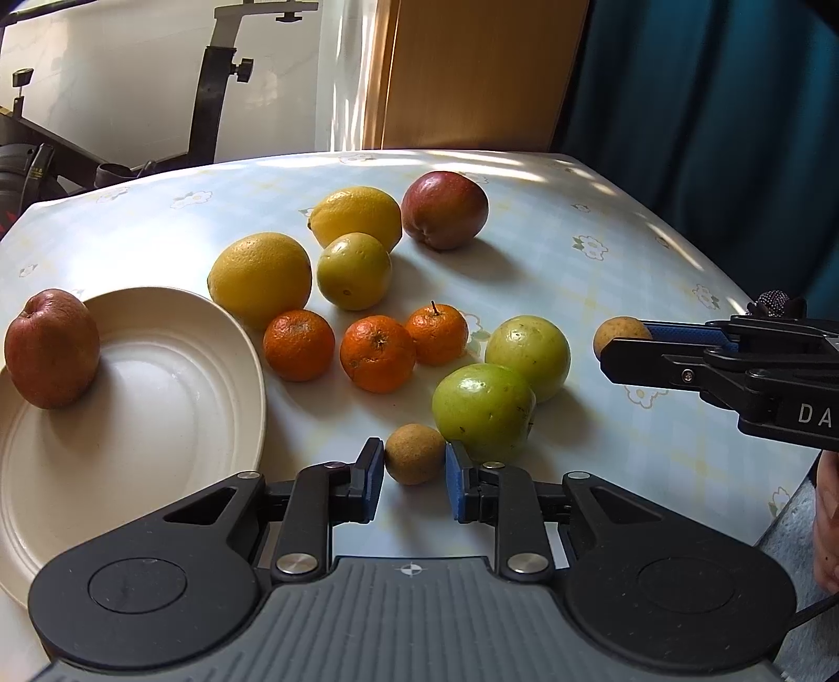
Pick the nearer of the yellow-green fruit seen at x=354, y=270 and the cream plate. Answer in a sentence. The cream plate is nearer the lens.
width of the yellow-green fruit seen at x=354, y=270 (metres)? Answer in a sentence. It's about 0.046 m across.
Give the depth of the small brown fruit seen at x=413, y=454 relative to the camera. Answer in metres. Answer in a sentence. The camera is 0.155 m from the small brown fruit seen at x=413, y=454.
